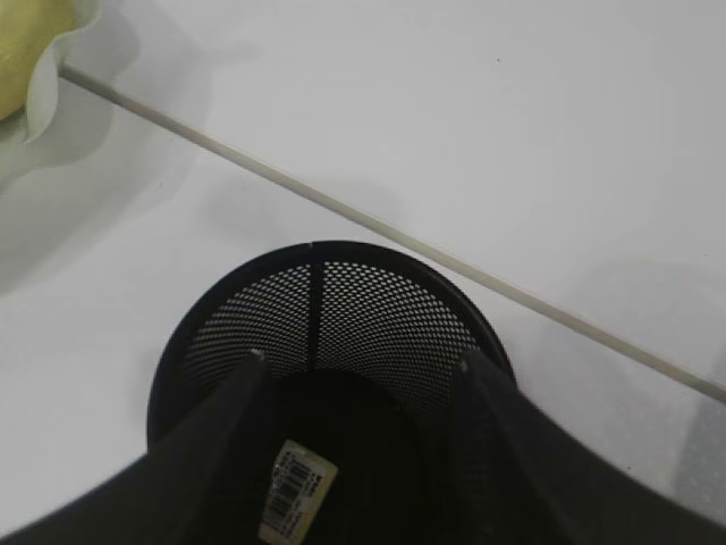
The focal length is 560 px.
[request] Report the depth value at the surface at <20, 327>.
[reply] 23.1 cm
[request] Can you tell me which is farther away, the surface at <107, 502> or the eraser at <293, 504>?
[reply] the eraser at <293, 504>
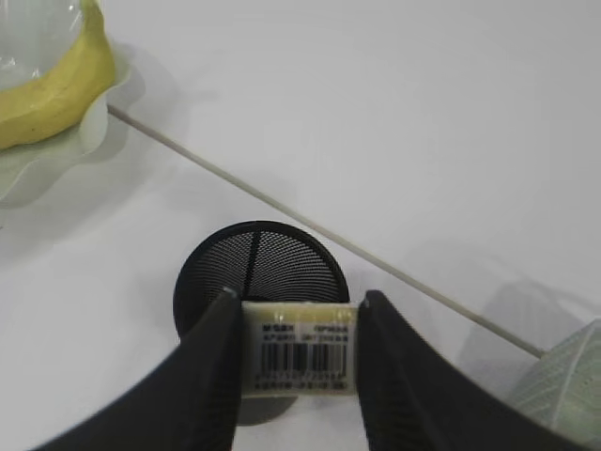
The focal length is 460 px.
[request] Report the depth value at the eraser at <300, 361>.
[reply] 11.1 cm
[request] Can you tell me which is farther away, the surface at <380, 157> or the surface at <25, 139>?
[reply] the surface at <380, 157>
